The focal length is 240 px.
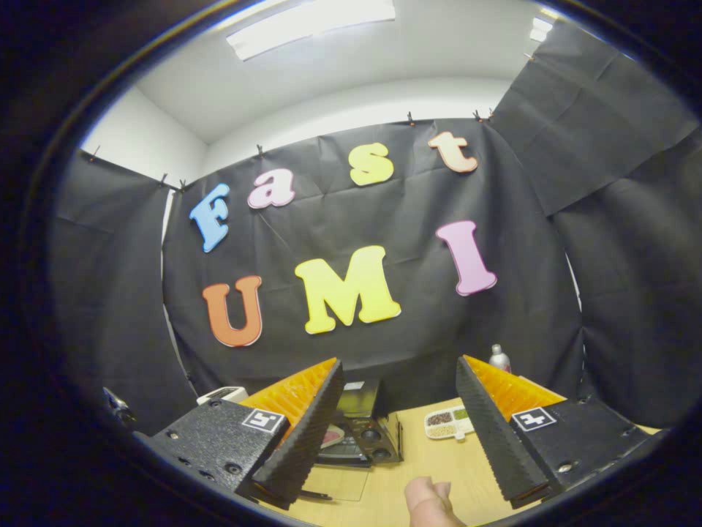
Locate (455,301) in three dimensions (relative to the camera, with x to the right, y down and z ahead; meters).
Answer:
(0.347, 0.145, 0.729)

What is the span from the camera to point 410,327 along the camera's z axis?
742mm

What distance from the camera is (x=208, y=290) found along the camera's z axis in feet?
2.847

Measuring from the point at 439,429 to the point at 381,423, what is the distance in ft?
0.738

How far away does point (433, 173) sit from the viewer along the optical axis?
85.0 centimetres

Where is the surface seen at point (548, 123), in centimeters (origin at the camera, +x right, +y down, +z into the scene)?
(68.7, -61.9, 48.1)

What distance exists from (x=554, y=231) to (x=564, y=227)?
0.217 feet

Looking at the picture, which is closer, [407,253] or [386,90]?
[407,253]

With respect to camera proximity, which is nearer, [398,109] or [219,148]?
[398,109]

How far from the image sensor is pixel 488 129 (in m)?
0.840

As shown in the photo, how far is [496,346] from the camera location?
1.723 ft

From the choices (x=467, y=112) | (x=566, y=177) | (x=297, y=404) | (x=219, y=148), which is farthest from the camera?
(x=219, y=148)

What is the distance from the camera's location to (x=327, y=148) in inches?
38.38

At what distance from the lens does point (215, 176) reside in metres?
1.024

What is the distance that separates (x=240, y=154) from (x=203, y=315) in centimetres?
117.6

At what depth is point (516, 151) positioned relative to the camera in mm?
748

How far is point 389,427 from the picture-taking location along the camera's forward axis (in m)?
0.368

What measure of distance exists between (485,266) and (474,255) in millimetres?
61

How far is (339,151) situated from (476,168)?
60.8cm

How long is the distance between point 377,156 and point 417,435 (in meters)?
1.136

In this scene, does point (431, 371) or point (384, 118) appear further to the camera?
point (384, 118)

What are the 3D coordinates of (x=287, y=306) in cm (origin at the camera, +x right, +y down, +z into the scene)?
(-23.9, 17.6, 84.3)

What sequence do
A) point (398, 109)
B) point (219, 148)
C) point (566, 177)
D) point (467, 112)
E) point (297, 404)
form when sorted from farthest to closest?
point (219, 148)
point (398, 109)
point (467, 112)
point (566, 177)
point (297, 404)
